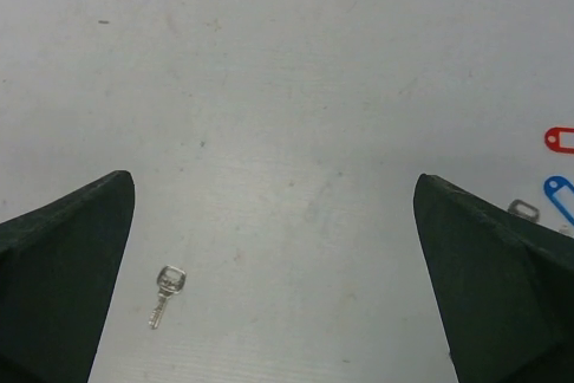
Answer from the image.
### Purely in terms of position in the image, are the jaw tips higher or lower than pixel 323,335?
The jaw tips are higher in the image.

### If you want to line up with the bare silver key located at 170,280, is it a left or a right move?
Confirmed: left.

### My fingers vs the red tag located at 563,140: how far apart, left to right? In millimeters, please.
Close to 248 millimeters to the right.

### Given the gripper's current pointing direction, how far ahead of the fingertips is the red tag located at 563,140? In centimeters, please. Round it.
It's 17 centimeters.

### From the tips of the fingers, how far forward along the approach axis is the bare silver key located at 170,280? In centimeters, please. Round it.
Looks like 8 centimeters.

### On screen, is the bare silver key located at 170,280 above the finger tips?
No.

